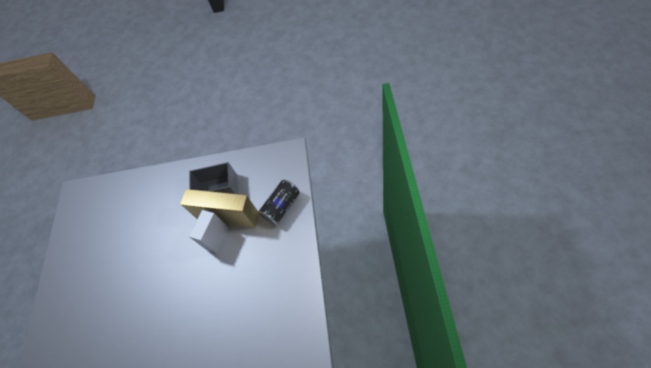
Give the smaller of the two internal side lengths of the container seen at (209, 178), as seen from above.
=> 7.8 centimeters
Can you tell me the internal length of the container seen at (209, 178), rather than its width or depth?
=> 11.4 centimeters
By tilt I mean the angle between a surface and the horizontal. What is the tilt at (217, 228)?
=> 90 deg
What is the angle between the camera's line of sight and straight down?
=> 29 deg
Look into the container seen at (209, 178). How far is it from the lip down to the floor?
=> 7.2 centimeters
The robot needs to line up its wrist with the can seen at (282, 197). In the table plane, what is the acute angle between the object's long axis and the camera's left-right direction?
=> 57 deg
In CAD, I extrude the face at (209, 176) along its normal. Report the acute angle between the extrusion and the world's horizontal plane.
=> 2 deg
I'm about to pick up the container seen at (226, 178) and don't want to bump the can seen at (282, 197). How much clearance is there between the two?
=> 10.2 centimeters
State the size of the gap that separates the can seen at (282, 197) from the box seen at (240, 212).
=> 1.0 centimeters
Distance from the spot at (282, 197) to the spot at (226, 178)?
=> 23.7 centimeters
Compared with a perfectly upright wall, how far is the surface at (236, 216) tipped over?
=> 0 deg
